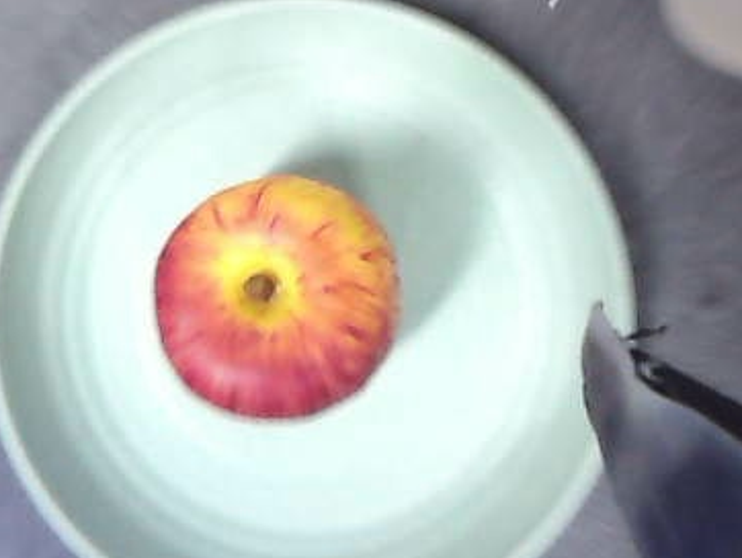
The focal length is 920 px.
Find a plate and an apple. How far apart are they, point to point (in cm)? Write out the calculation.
Plate: pixel (404, 501), depth: about 29.8 cm
Apple: pixel (277, 275), depth: about 24.2 cm
Offset in the image plane: about 8.9 cm
Depth offset = 29.8 - 24.2 = 5.6 cm
Distance = sqrt(offset in the image plane^2 + depth offset^2) = sqrt(8.9^2 + 5.6^2) = 10.5 cm
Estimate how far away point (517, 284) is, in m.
0.295
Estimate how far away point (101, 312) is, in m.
0.304
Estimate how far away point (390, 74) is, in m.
0.294
